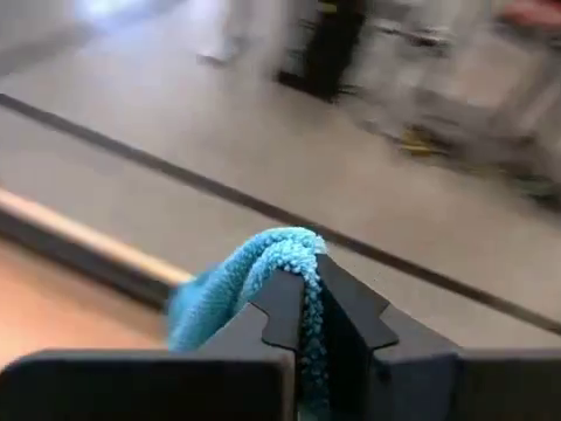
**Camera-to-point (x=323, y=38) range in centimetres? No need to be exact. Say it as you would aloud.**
Two hundred nine centimetres

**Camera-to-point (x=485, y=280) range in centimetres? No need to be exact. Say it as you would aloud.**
One hundred fifty-five centimetres

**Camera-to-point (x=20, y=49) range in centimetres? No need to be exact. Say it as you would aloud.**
One hundred ninety centimetres

